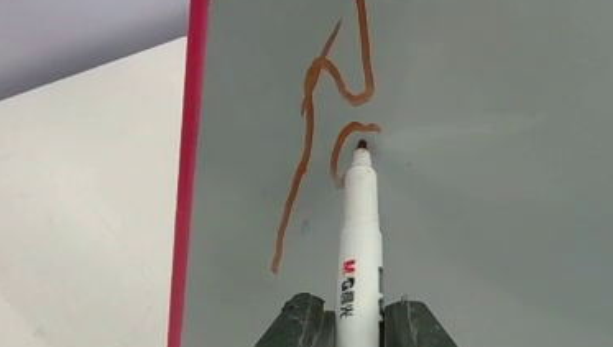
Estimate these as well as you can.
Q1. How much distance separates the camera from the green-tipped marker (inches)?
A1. no green-tipped marker in this image

